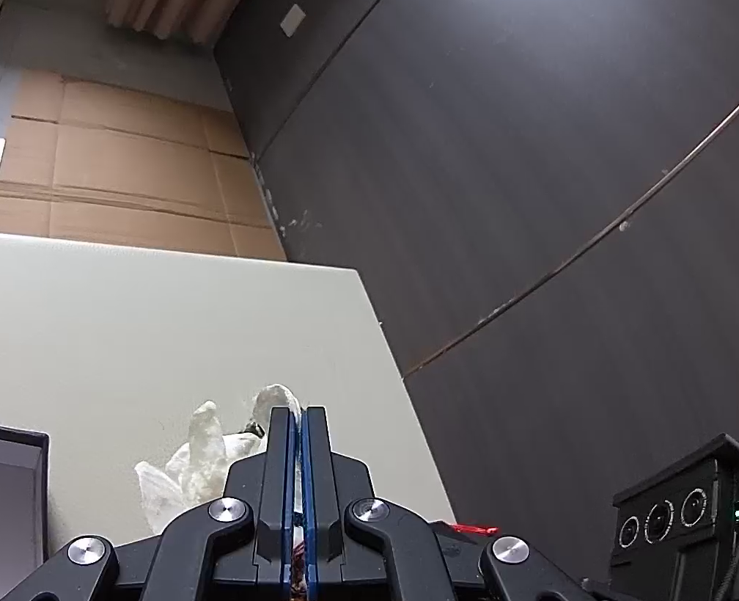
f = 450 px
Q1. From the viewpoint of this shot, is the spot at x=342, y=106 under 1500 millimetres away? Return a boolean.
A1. true

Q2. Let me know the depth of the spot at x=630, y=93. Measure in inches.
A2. 21.2 inches

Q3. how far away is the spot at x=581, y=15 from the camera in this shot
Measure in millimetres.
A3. 578 millimetres

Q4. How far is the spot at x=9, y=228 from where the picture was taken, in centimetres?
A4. 62.1 centimetres

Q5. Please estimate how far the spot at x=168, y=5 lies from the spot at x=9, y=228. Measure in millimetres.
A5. 971 millimetres

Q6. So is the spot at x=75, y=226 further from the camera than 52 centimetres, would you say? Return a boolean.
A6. true

